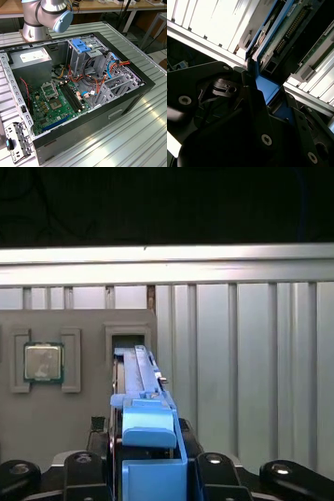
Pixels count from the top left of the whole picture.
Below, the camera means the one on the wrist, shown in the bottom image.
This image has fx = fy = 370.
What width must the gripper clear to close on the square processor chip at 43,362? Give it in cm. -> 3.4 cm
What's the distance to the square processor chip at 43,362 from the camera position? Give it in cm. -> 33.7 cm
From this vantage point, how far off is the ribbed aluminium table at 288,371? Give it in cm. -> 36.5 cm
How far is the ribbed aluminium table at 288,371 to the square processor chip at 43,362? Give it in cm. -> 24.0 cm
